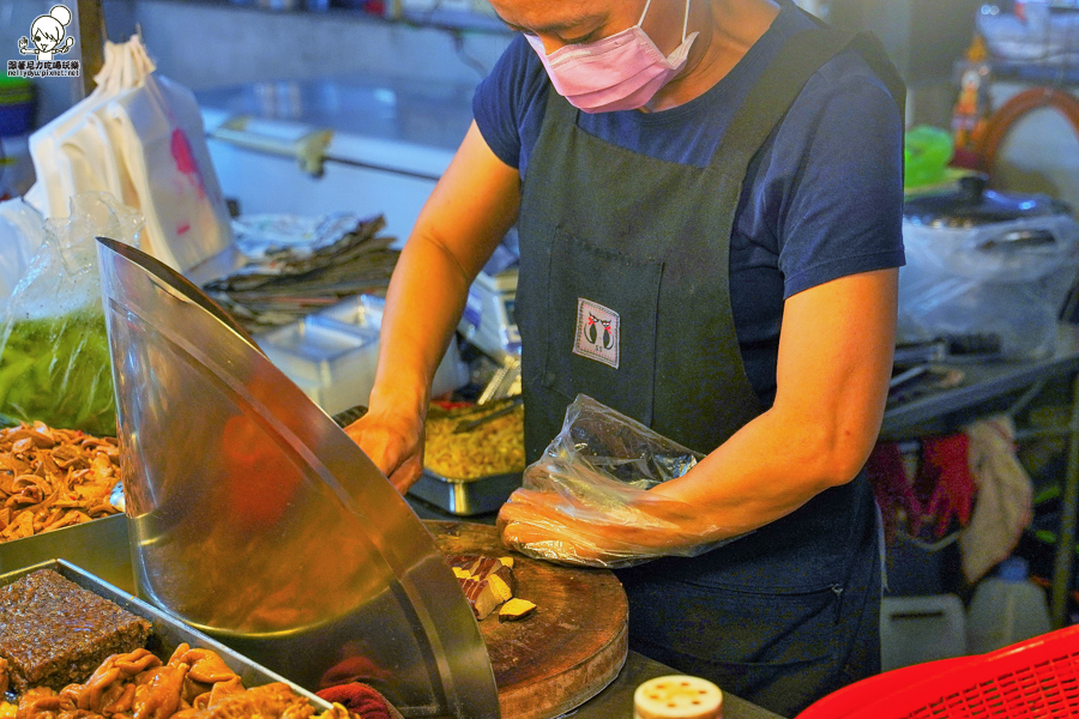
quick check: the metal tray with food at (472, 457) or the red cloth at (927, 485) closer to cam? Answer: The metal tray with food, by the look of it.
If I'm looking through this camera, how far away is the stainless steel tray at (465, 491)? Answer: The camera is 185.6cm from the stainless steel tray at (465, 491).
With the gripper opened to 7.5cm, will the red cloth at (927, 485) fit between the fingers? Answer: No.
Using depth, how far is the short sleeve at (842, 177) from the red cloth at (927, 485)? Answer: 90.9cm or so.
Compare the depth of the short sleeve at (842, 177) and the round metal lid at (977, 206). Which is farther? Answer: I think the round metal lid.
